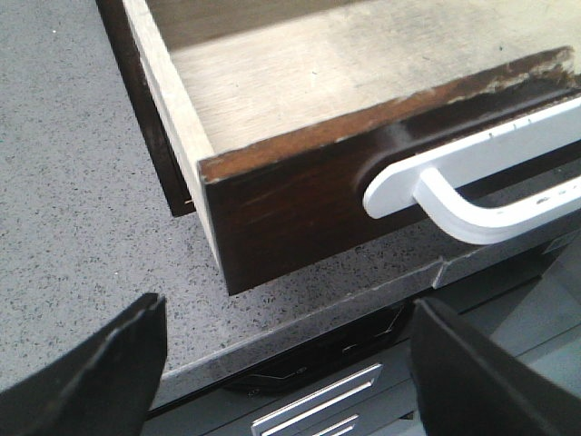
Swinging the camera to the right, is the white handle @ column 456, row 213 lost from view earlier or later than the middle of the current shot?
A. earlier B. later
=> B.
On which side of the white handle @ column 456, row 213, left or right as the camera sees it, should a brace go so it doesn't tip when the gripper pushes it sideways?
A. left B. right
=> B.
